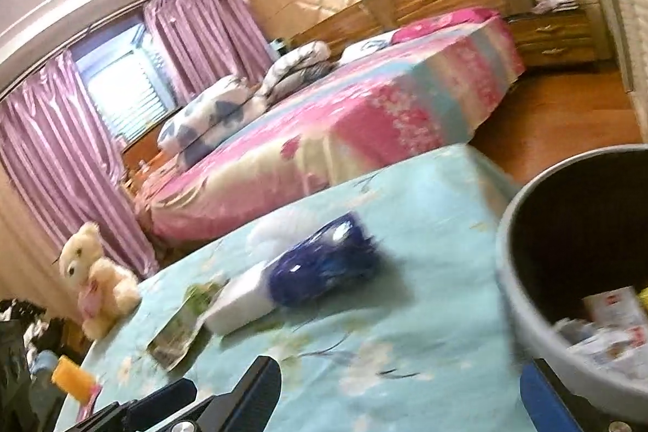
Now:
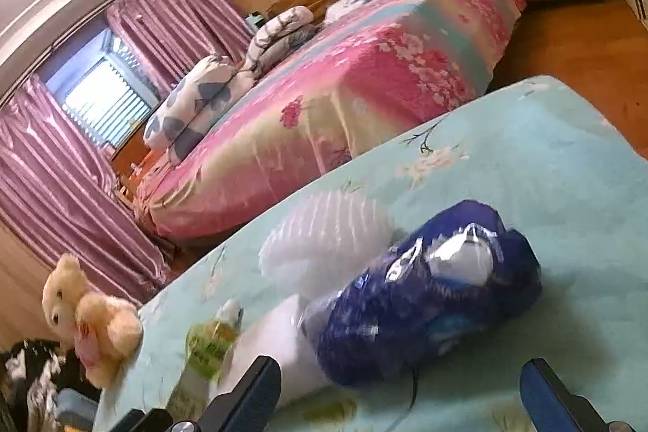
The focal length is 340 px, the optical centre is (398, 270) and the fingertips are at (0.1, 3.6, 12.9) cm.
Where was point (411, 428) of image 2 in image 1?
[306, 328]
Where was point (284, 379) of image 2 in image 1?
[248, 303]
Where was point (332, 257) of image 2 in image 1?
[288, 241]
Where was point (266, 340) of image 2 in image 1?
[241, 284]
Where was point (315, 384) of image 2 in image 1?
[264, 310]
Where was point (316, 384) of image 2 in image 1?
[265, 310]
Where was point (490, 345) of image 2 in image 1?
[358, 289]
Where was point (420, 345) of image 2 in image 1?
[316, 282]
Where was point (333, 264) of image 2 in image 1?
[288, 245]
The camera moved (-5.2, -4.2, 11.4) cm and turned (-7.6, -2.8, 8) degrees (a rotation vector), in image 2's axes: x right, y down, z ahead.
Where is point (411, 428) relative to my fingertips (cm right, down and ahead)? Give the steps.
In image 1: (306, 328)
Lens distortion: small
With the camera's turn undone = (306, 328) rotated by (7.6, 2.8, -8) degrees = (330, 293)
Shift in y = 293 − 428 = -135 px
Pixels from centre = 293 − 270 = 23 px
Depth = (focal length × move down − pixels from centre × move ahead) ÷ shift = (340 × (-4.2) − 23 × 11.4) ÷ (-135) = (-1428 − 262.2) ÷ (-135) = -1690.2 ÷ (-135) = 12.5 cm
Right of the camera ≈ 0.5 cm
Down from the camera ≈ 6.3 cm
From the fingertips = (right, down, depth) − fingertips = (0.5, 6.3, 12.5) − (0.1, 3.6, 12.9) = (0.4, 2.7, -0.4) cm
Between the fingers? no
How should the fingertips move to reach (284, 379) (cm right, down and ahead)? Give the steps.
In image 1: (248, 303)
Lens distortion: small
With the camera's turn undone = (248, 303) rotated by (7.6, 2.8, -8) degrees = (271, 277)
Shift in y = 277 − 379 = -102 px
Pixels from centre = 277 − 270 = 7 px
Depth = (focal length × move down − pixels from centre × move ahead) ÷ shift = (340 × (-4.2) − 7 × 11.4) ÷ (-102) = (-1428 − 79.8) ÷ (-102) = -1507.8 ÷ (-102) = 14.8 cm
Right of the camera ≈ -5.3 cm
Down from the camera ≈ 5.1 cm
From the fingertips = (right, down, depth) − fingertips = (-5.3, 5.1, 14.8) − (0.1, 3.6, 12.9) = (-5.4, 1.5, 1.9) cm
Between the fingers? no
